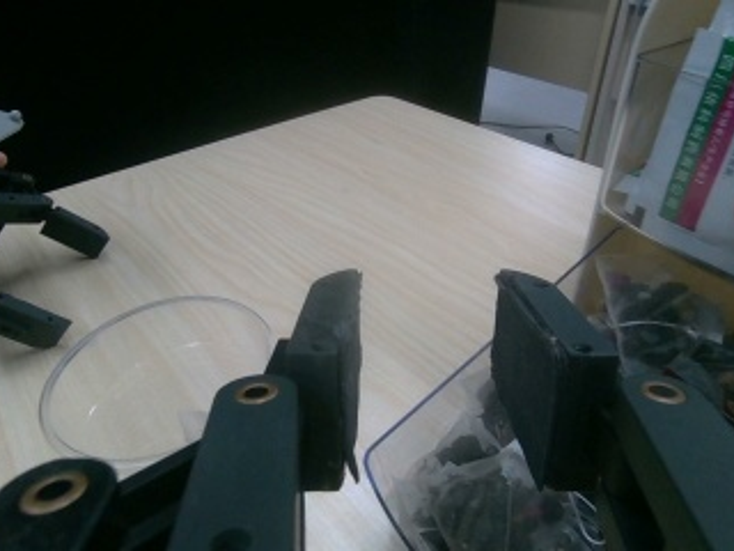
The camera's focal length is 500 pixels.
**Question:** How far does the spot at <508, 109> lie from the point of view of this shot? Round it.
**Answer:** The spot at <508, 109> sits about 195 cm away.

**Question:** Need the closer of the spot at <434, 334> and the spot at <613, 246> to the camera.
**Answer:** Closer: the spot at <613, 246>

**Question:** how far is the spot at <434, 334> from the spot at <510, 184> in real life
Round it.
**Answer:** Straight line: 20 cm.

